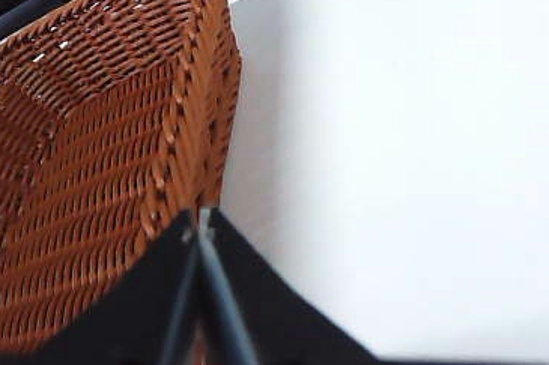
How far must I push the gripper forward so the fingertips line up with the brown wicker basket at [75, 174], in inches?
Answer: About 9.0 in.
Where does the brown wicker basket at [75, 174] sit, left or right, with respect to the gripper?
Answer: That's left.
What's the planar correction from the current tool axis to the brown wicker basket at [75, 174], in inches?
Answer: Go 2.7 in to the left and 4.1 in down.
